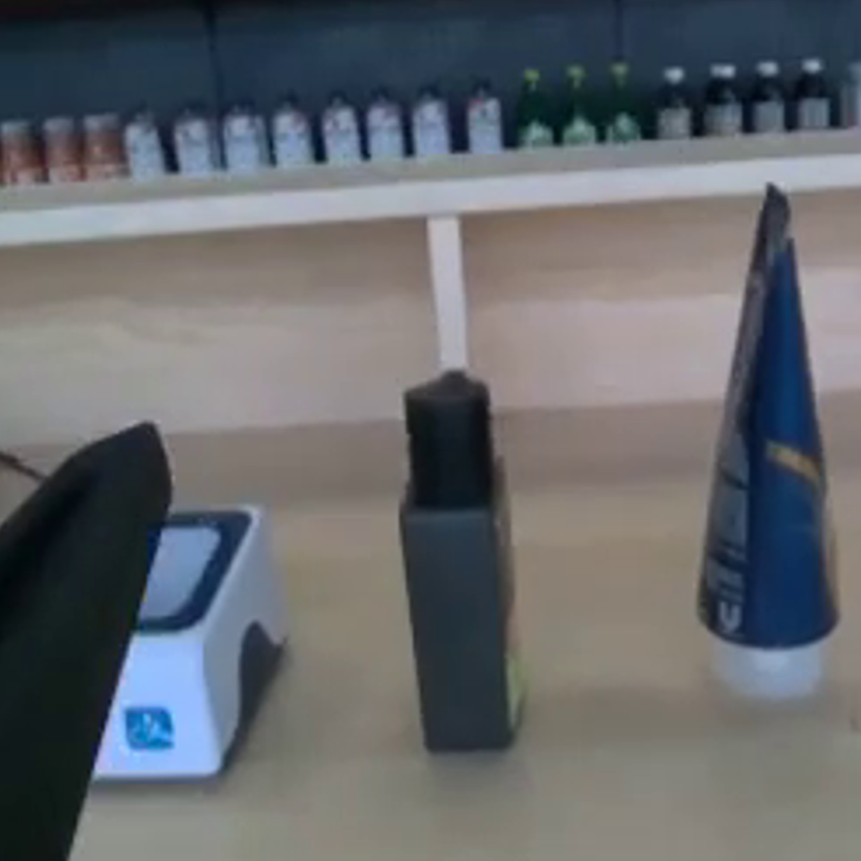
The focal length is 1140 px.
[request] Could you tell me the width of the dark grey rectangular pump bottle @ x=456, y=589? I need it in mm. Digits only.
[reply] 37
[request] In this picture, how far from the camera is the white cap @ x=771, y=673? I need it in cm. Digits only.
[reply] 43.8
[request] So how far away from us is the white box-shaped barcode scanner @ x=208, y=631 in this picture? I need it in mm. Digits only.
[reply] 416
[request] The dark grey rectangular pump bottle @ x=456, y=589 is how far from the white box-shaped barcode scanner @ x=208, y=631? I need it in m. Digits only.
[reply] 0.095
